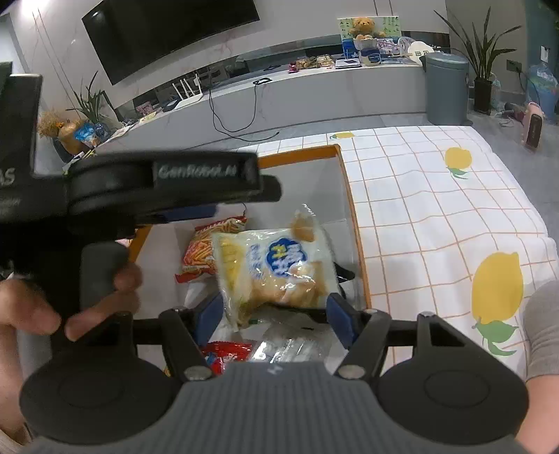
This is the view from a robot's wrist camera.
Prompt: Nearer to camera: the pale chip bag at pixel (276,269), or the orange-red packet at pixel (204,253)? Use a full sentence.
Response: Between the pale chip bag at pixel (276,269) and the orange-red packet at pixel (204,253), the one more in the foreground is the pale chip bag.

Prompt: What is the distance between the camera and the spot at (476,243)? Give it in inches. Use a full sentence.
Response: From the lens, the spot at (476,243) is about 9.4 in away.

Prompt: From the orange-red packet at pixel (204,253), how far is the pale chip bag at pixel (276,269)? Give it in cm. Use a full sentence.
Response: The pale chip bag at pixel (276,269) lies at a distance from the orange-red packet at pixel (204,253) of about 9.9 cm.

